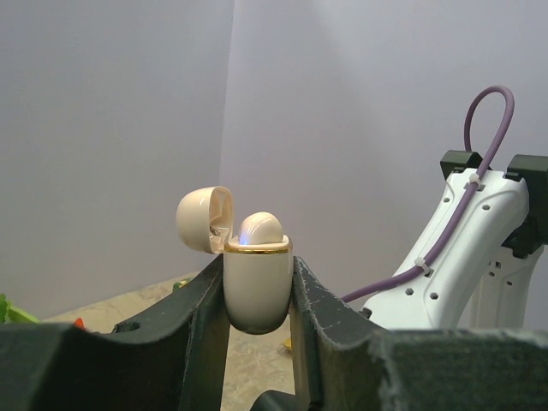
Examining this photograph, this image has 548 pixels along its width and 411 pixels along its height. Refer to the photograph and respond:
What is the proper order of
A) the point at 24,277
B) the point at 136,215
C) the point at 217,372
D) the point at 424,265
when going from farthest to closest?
the point at 136,215
the point at 24,277
the point at 424,265
the point at 217,372

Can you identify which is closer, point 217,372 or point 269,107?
point 217,372

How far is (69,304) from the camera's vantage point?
731mm

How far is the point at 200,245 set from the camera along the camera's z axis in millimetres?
115

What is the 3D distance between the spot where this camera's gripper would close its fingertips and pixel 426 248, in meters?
0.188

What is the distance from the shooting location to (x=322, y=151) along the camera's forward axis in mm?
865

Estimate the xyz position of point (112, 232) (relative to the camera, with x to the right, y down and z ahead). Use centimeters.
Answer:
(-39.7, 5.8, 78.9)

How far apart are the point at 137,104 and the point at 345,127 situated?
0.501 m

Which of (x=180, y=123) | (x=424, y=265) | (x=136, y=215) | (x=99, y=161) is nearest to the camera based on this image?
(x=424, y=265)

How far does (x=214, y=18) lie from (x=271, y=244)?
39.36 inches

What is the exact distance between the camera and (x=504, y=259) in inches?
13.36

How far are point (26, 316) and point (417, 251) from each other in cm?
62.1

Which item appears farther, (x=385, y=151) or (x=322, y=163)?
(x=322, y=163)

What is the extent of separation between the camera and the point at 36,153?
0.627 meters

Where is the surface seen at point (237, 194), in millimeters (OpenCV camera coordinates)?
(-130, -42, 1035)

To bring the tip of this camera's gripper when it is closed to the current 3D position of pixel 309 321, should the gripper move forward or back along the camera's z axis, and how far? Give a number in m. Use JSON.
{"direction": "back", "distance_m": 0.069}

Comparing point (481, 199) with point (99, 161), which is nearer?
point (481, 199)

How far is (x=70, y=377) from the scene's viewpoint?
0.115 feet

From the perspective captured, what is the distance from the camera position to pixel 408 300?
0.260 meters

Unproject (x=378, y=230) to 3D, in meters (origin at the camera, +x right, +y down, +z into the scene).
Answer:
(0.241, 0.054, 0.808)

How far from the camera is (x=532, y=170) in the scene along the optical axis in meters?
0.276

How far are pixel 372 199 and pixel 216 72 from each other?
57.7 centimetres

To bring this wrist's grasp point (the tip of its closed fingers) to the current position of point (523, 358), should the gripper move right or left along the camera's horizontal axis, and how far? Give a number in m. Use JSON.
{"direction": "right", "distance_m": 0.032}

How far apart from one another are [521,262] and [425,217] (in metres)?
0.418

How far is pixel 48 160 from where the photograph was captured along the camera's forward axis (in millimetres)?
646

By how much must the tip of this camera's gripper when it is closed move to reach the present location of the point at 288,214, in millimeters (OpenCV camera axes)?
(32, -7, 795)

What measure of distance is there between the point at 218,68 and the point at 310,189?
45.1 cm
